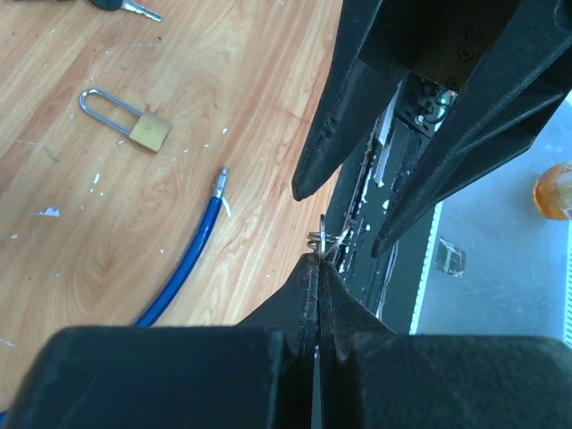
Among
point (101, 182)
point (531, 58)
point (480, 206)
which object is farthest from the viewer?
point (480, 206)

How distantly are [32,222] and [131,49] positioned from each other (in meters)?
0.175

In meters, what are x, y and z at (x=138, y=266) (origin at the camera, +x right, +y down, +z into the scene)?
(-0.122, 0.044, 0.331)

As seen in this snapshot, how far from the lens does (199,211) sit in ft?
1.195

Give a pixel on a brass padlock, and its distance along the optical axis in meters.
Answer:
(148, 131), 0.346 meters

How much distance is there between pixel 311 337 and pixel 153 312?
0.273m

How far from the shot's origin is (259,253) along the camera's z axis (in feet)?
1.261

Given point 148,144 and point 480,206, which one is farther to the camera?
point 480,206

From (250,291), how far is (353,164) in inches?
8.05

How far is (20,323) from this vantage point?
0.288 m

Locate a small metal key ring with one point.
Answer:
(320, 241)

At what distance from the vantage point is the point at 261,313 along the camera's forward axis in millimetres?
90

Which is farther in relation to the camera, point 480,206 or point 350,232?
point 480,206

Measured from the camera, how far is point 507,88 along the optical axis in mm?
92

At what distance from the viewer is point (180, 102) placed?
1.238 feet

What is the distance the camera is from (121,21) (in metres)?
0.366

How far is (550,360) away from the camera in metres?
0.031

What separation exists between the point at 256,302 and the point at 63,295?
0.519 feet

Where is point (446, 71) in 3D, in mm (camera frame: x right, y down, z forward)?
(64, -56, 148)
